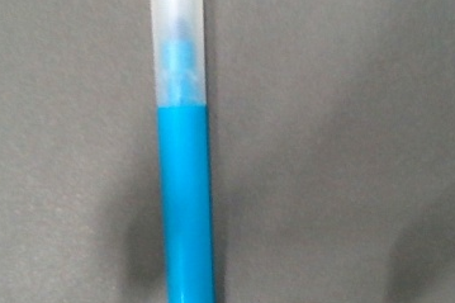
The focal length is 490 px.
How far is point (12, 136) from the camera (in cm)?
15.9
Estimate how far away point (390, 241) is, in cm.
16.2
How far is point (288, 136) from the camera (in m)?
0.16
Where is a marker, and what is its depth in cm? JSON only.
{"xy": [185, 218], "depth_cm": 15.0}
